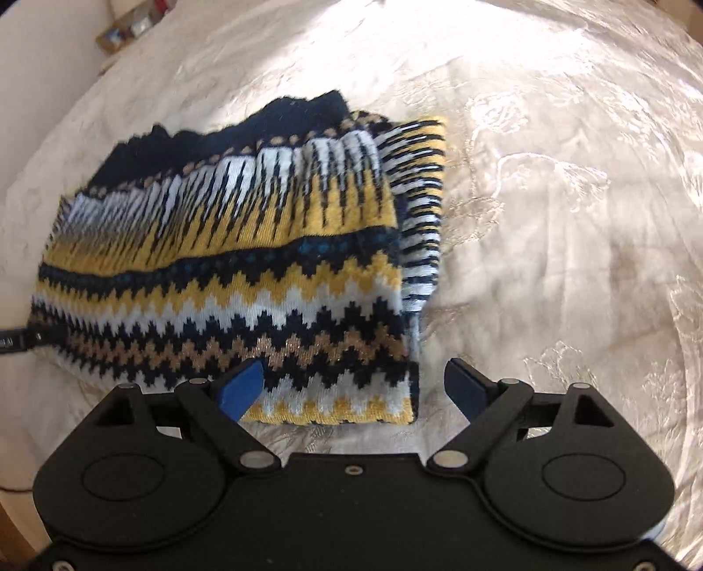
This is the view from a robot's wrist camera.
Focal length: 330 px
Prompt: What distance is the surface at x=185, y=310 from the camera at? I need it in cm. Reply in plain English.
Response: The z-distance from the camera to the surface at x=185, y=310 is 19.9 centimetres.

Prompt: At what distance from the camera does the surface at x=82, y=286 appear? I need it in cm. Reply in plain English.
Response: In camera coordinates, the surface at x=82, y=286 has a depth of 22.8 centimetres.

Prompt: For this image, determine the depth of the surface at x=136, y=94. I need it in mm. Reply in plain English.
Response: The range from the camera to the surface at x=136, y=94 is 416 millimetres.

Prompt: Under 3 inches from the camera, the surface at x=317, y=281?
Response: no

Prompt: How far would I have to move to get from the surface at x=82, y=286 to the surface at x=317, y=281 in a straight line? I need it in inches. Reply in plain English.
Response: A straight line from the surface at x=82, y=286 to the surface at x=317, y=281 would be 9.5 inches long.

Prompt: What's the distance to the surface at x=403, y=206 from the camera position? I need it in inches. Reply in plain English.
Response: In this image, the depth of the surface at x=403, y=206 is roughly 7.5 inches.

